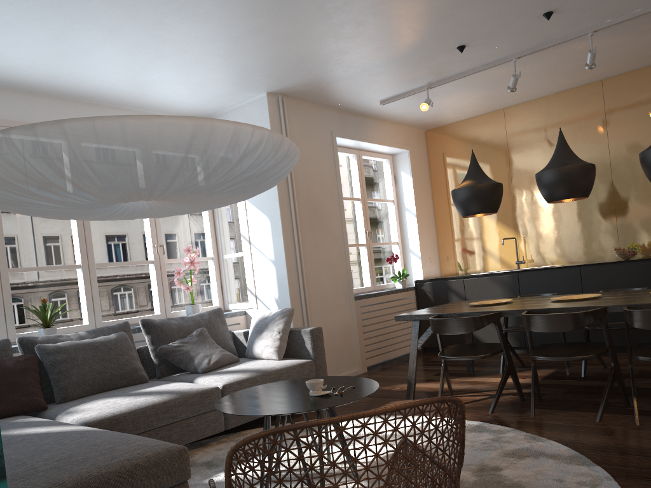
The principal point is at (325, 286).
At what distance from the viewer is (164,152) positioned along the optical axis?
1920mm

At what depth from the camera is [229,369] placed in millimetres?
4241

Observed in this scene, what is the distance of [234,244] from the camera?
58.2 m

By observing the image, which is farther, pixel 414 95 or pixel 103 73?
pixel 414 95

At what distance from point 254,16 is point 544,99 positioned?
396 cm

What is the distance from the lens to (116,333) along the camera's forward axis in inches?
162

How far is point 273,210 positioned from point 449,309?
1.86 meters

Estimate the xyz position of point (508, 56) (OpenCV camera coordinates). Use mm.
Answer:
(1599, -2008, 4918)

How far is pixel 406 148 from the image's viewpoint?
689 centimetres

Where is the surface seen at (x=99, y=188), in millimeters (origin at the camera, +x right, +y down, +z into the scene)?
(-823, -356, 2046)

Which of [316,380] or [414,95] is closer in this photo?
[316,380]

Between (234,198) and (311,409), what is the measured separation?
1.02 metres

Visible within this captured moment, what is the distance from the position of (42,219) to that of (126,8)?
5194cm

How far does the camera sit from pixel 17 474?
7.02 feet

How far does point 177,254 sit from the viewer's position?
2074 inches

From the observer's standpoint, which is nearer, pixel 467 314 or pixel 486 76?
pixel 467 314

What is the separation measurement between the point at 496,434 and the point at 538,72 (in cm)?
378

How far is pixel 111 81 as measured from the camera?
4.48 meters

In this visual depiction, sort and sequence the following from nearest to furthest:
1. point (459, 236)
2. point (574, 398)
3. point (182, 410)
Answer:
1. point (182, 410)
2. point (574, 398)
3. point (459, 236)

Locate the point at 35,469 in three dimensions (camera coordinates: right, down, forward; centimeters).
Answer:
(-112, 71, 218)

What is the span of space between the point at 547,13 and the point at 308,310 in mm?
3084

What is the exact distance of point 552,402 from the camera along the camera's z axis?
12.9 feet

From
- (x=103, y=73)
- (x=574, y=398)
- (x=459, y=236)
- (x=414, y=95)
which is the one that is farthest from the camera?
(x=459, y=236)
